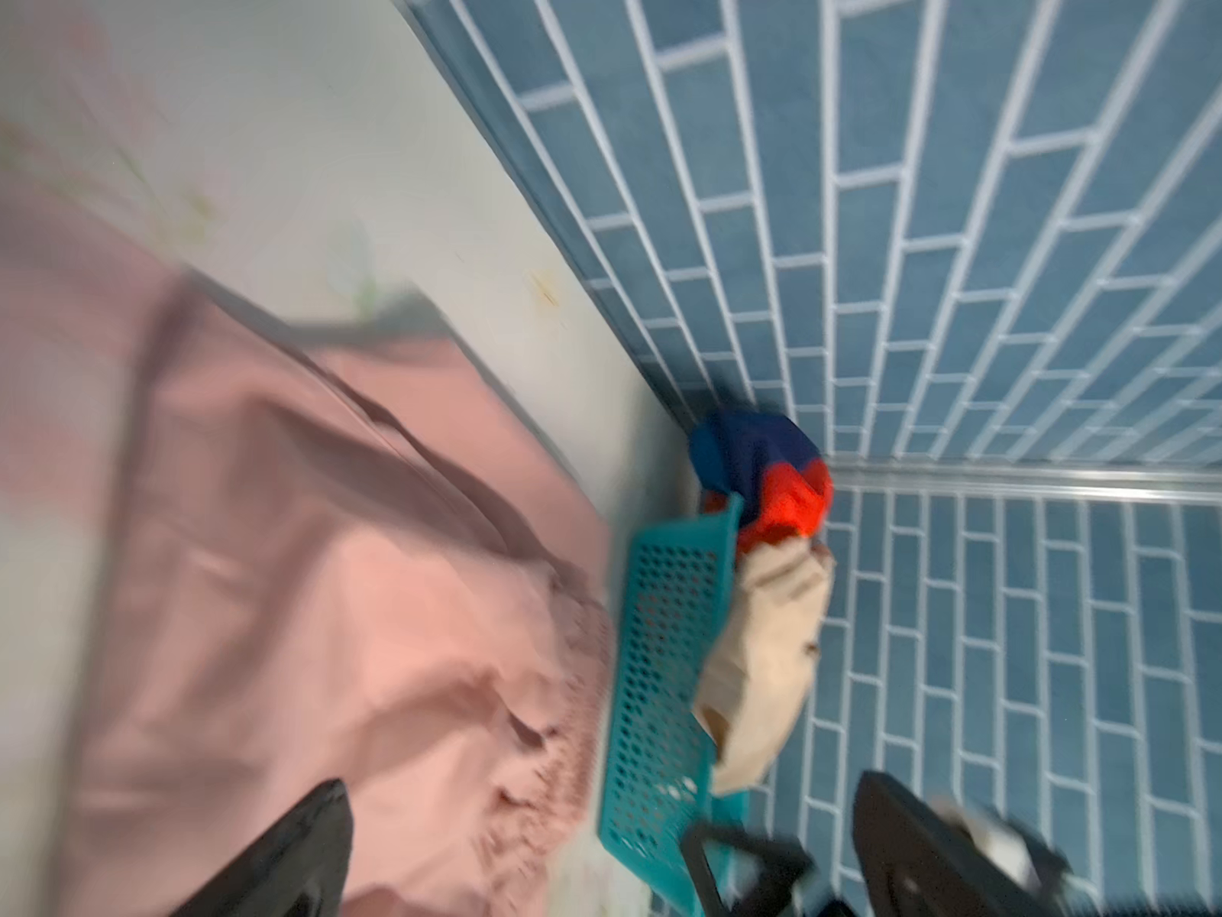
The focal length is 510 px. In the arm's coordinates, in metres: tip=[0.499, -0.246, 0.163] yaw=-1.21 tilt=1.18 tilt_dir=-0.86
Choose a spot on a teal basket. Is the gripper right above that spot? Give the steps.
Teal basket: at (678, 575)
Where the gripper would land: (132, 654)
Offset right in the image ≈ 0.373 m
Offset up in the image ≈ -0.073 m (measured in the arm's xy plane; from this camera angle, the point appears above the landing spot)
Image right, in the arm's axes = (cos(yaw), sin(yaw)) = (cos(-1.21), sin(-1.21)) = (0.353, -0.936)
Image up, in the arm's axes = (-sin(yaw), cos(yaw)) = (0.936, 0.353)
Move = offset right × image right + offset up × image up = 0.373 × (0.353, -0.936) + (-0.073) × (0.936, 0.353) = (0.063, -0.375) m
New position = tip + move = (0.499, -0.246) + (0.063, -0.375) = (0.562, -0.621) m
Distance to move = √(0.063² + (-0.375)²) = 0.380 m
Lined up (within 0.02 m)? 0.380 ≥ 0.02, so no
